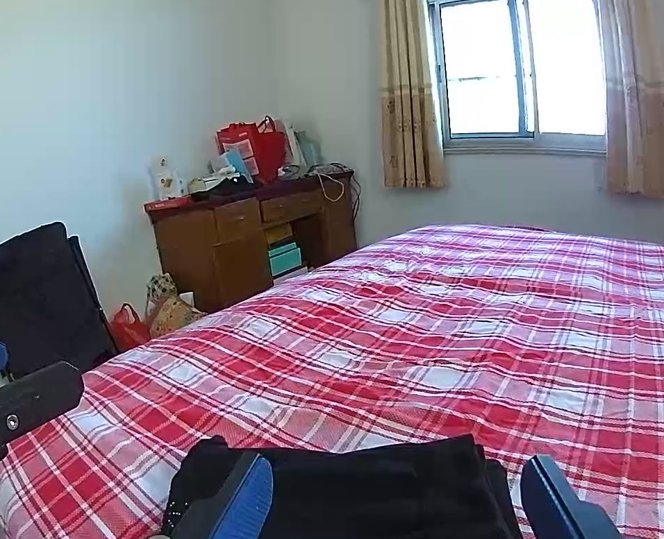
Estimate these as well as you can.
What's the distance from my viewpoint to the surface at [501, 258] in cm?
It's roughly 97 cm from the lens.
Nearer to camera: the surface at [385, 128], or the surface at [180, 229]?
Closer: the surface at [180, 229]
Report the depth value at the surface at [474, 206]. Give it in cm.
Looks like 223 cm.
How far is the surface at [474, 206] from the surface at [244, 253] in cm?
Best guess: 123 cm.
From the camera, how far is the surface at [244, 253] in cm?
Close to 197 cm.
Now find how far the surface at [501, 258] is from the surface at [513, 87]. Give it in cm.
Around 152 cm.
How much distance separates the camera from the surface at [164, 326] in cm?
The depth is 181 cm.
